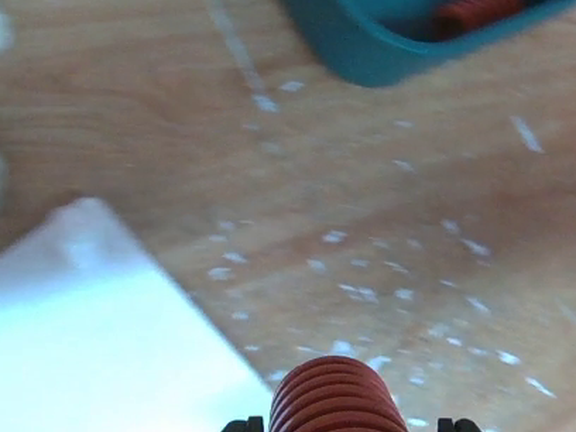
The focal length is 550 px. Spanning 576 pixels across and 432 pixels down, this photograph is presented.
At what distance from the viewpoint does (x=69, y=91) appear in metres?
0.269

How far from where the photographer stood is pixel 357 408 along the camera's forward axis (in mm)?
98

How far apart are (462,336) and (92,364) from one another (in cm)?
18.9

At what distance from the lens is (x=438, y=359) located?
0.288 m

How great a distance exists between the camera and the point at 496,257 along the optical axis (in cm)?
31.5

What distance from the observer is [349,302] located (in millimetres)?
282

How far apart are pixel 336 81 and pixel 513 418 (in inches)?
8.45

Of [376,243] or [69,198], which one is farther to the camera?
[376,243]

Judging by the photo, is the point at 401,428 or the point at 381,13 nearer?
the point at 401,428

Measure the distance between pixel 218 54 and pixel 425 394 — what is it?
209 mm

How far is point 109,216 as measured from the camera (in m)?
0.259

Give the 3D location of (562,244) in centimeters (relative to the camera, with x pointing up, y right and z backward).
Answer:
(-1.8, 17.4, -33.2)

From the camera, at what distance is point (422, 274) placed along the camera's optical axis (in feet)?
0.979

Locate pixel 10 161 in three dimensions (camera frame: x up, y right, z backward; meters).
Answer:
(0.023, -0.120, -0.254)

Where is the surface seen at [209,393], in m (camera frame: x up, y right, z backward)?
(-0.077, -0.034, -0.239)

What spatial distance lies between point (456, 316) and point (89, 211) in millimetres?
195

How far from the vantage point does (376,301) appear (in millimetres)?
287

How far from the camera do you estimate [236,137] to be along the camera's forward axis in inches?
11.31

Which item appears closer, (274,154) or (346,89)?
(274,154)

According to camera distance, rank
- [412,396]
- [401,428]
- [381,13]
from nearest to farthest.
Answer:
[401,428], [412,396], [381,13]

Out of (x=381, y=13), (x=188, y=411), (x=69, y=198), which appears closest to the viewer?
(x=188, y=411)

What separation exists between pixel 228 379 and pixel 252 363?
0.021 meters

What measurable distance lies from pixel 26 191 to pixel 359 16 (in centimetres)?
16.6
